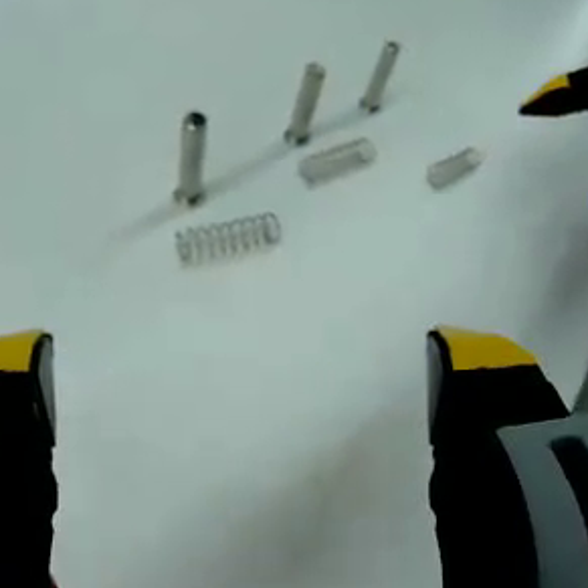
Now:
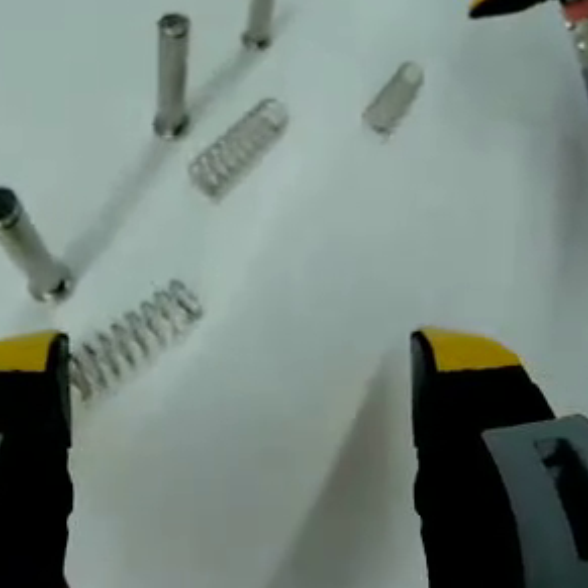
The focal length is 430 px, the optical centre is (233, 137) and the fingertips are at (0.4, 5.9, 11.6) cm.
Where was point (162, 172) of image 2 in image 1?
[282, 161]
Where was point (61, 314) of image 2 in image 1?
[188, 216]
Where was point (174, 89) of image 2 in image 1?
[304, 115]
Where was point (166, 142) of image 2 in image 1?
[290, 146]
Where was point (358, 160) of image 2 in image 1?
[414, 201]
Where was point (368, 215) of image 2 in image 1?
[407, 231]
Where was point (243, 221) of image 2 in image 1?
[323, 204]
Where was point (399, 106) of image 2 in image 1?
[452, 175]
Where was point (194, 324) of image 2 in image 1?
[271, 248]
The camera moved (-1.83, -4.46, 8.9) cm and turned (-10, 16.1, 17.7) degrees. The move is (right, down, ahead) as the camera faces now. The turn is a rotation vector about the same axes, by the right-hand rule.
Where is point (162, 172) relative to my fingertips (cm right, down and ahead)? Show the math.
Same point in image 1: (282, 161)
Lens distortion: small
Without the rotation = (282, 161) rotated by (10, -16.1, -17.7) degrees = (155, 89)
Disparity in y = 89 - 172 = -83 px
Pixels from centre = 89 - 137 = -48 px
Depth = (focal length * move down - pixels from centre * move ahead) / disparity = (430 * (-4.46) - (-48) * 8.9) / (-83) = (-1917.8 - (-427.2)) / (-83) = -1490.6 / (-83) = 18.0 cm
Right of the camera = (x - centre x) * depth / focal length = (162 - 233) * 18.0 / 430 = -3.0 cm
Down from the camera = (y - centre y) * depth / focal length = (172 - 137) * 18.0 / 430 = 1.5 cm
Offset = (right, down, depth) - fingertips = (-3.0, 1.5, 18.0) - (0.4, 5.9, 11.6) = (-3.4, -4.4, 6.4) cm
Would the fingertips close on that exact spot? no
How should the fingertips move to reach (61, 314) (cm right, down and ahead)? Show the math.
Same point in image 1: (188, 216)
Lens distortion: too large to triangulate
Estimated depth ~ 13.4 cm
Right of the camera ~ -6.1 cm
Down from the camera ~ 6.3 cm
Offset = (right, down, depth) - fingertips = (-6.1, 6.3, 13.4) - (0.4, 5.9, 11.6) = (-6.5, 0.4, 1.8) cm
Would the fingertips close on that exact spot? no
